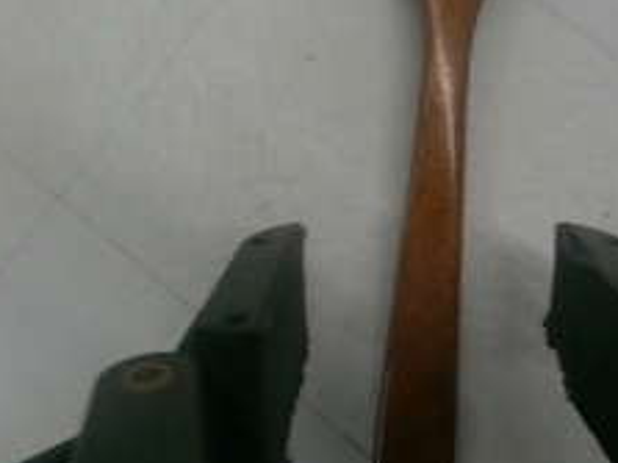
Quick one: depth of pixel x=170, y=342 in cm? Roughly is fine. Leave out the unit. 13
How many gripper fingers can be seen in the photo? Two
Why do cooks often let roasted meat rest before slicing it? Resting helps the meat keep more of its juices when it is cut.
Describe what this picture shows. A long, glossy brown wooden handle lies on a whitish surface between the dark fingers of a gripper.
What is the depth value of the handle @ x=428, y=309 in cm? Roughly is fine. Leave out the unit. 10
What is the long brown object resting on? The long brown object is resting on a pale surface with thin lines on it.
